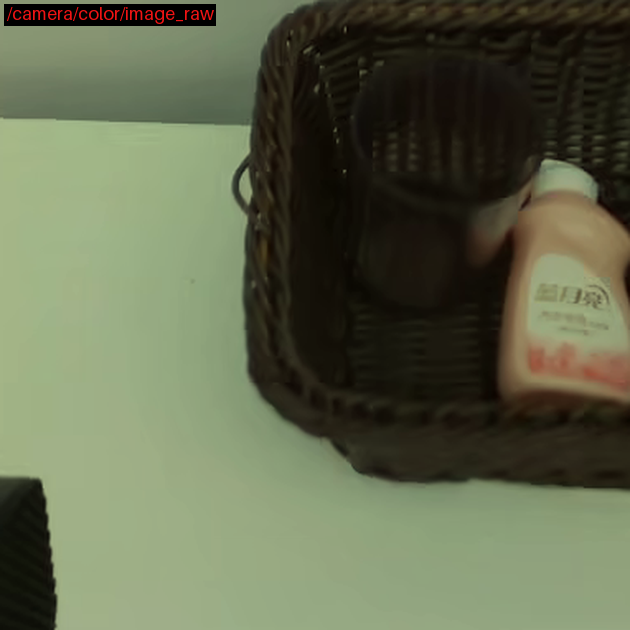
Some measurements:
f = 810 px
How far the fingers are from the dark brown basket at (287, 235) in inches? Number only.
9.4

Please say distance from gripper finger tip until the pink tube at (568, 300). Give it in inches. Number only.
11.1

